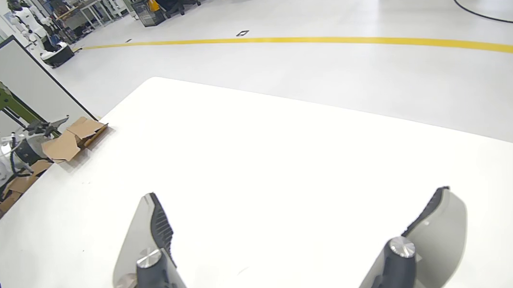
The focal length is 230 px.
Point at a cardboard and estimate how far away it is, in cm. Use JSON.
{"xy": [78, 136], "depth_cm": 56.7}
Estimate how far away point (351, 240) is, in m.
0.260
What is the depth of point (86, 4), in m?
3.364
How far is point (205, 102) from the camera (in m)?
0.521
